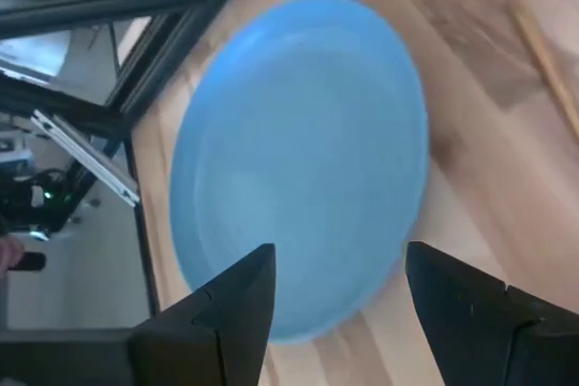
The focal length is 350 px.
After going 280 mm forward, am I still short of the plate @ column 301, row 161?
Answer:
Nope.
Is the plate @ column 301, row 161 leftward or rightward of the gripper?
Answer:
left
